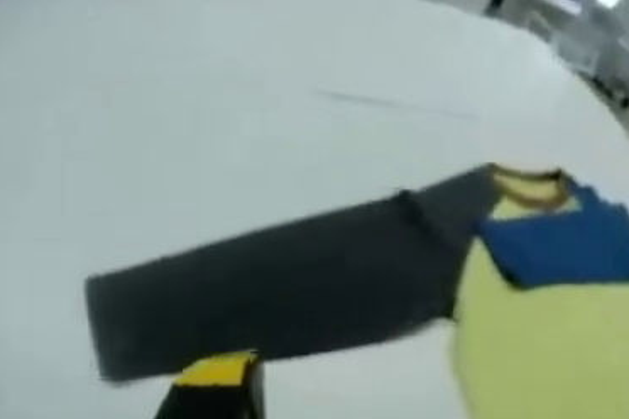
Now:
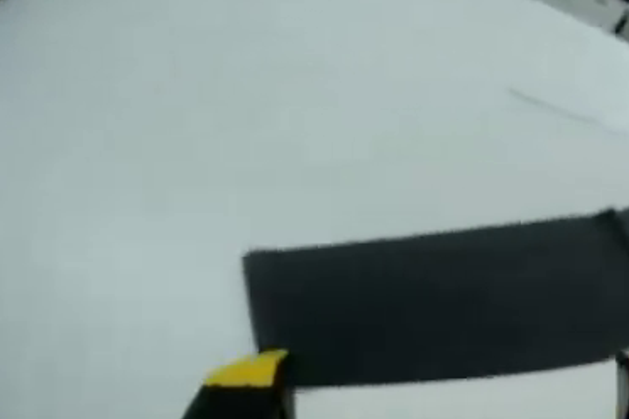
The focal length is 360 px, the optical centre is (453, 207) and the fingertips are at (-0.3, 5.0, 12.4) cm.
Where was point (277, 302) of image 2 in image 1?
[111, 318]
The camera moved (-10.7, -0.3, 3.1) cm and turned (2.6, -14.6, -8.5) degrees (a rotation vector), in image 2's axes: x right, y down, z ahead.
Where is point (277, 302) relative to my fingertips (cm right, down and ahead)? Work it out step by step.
Same point in image 1: (111, 318)
Lens distortion: too large to triangulate
Depth by eye ~ 18.8 cm
Right of the camera ~ -10.4 cm
Down from the camera ~ 5.6 cm
From the fingertips = (right, down, depth) - fingertips = (-10.4, 5.6, 18.8) - (-0.3, 5.0, 12.4) = (-10.1, 0.6, 6.4) cm
Is that point where the fingertips would close? no
